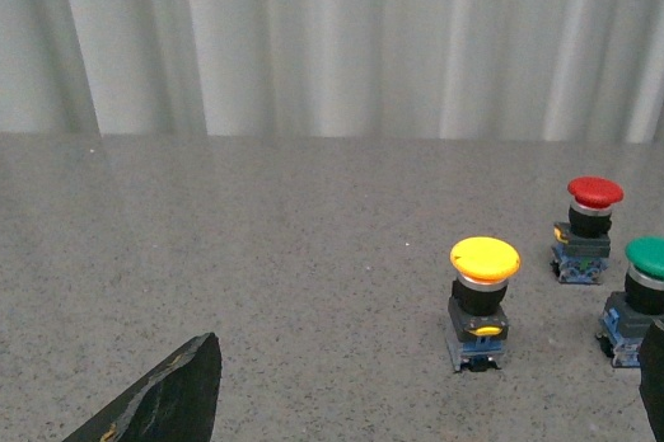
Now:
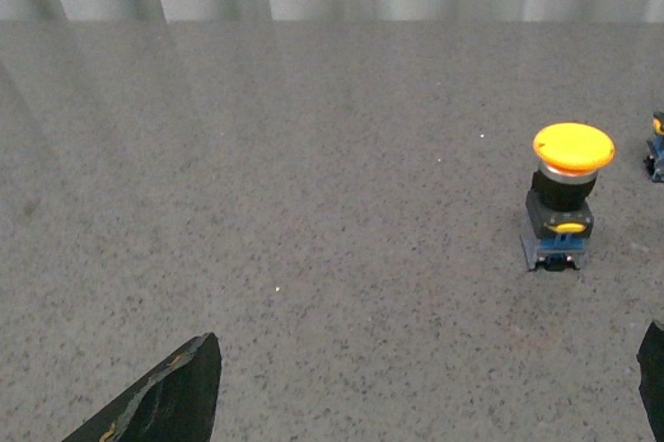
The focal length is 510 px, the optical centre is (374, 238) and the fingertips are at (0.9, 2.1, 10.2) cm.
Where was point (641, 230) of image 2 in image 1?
[553, 328]
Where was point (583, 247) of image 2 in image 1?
[501, 347]
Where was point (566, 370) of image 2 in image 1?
out of view
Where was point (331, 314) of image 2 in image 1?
[265, 427]
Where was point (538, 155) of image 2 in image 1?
[454, 266]
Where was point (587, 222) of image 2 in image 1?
[502, 326]
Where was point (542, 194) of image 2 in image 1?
[461, 301]
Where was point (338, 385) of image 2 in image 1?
out of view
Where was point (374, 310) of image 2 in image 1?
[309, 420]
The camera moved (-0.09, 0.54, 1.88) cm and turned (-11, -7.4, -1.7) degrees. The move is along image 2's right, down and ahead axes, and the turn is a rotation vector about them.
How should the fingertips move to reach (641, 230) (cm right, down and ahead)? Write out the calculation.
In image 1: (553, 328)
Lens distortion: small, but the parallax is too slight for a reliable depth
Depth ≈ 31.0 cm
Right of the camera ≈ 16.4 cm
Down from the camera ≈ -0.5 cm
From the fingertips = (right, down, depth) - fingertips = (16.4, -0.5, 31.0) - (0.9, 2.1, 10.2) = (15.5, -2.6, 20.8) cm
Between the fingers? no
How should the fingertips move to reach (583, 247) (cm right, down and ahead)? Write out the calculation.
In image 1: (501, 347)
Lens distortion: small
Corrected for the turn = (501, 347) rotated by (11, 7.4, 1.7) degrees = (568, 254)
Disparity in x = 568 - 583 = -15 px
Pixels from centre = 568 - 374 = 194 px
Depth = (focal length * move right - pixels from centre * move ahead) / disparity = (510 * (-0.09) - 194 * 1.88) / (-15) = (-45.9 - 364.72) / (-15) = -410.62 / (-15) = 27.4 cm
Right of the camera = (x - centre x) * depth / focal length = (583 - 374) * 27.4 / 510 = 11.2 cm
Down from the camera = (y - centre y) * depth / focal length = (247 - 238) * 27.4 / 510 = 0.5 cm
From the fingertips = (right, down, depth) - fingertips = (11.2, 0.5, 27.4) - (0.9, 2.1, 10.2) = (10.3, -1.6, 17.2) cm
Between the fingers? no
